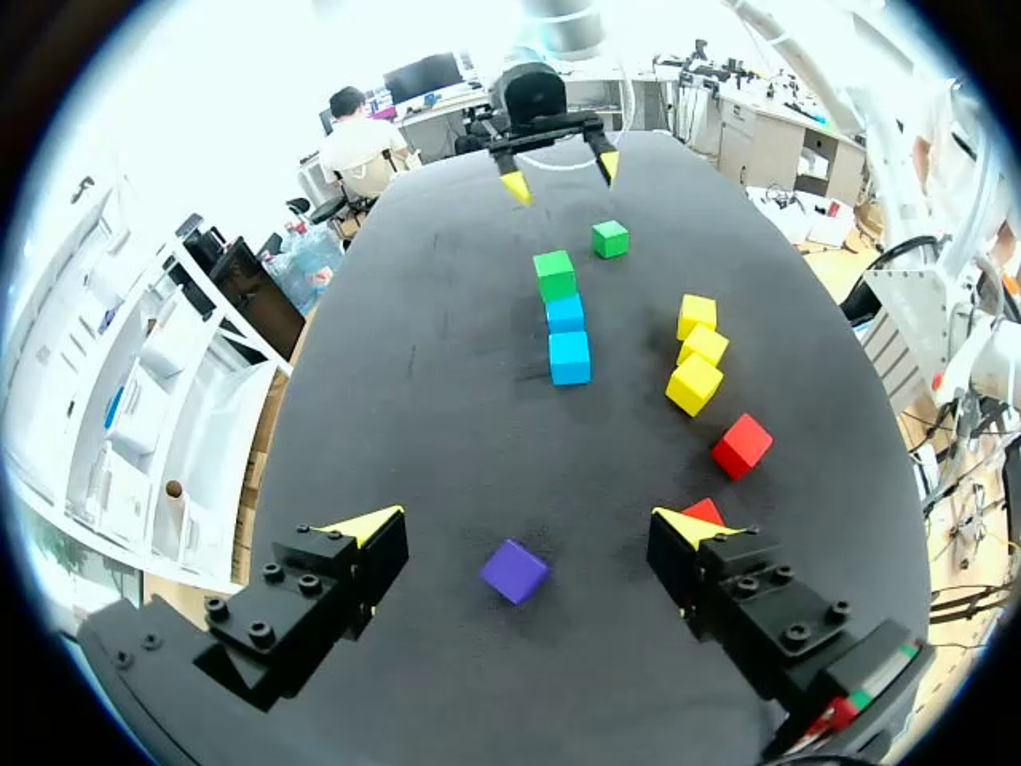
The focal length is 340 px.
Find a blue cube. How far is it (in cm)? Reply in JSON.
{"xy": [568, 347], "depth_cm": 25.8}
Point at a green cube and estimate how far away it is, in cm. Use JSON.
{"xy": [554, 270], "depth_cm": 26.4}
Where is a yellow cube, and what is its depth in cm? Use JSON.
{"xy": [693, 383], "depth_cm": 22.2}
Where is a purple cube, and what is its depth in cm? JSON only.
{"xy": [512, 570], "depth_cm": 18.0}
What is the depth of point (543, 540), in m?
0.213
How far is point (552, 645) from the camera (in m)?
0.172
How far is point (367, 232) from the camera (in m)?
0.515
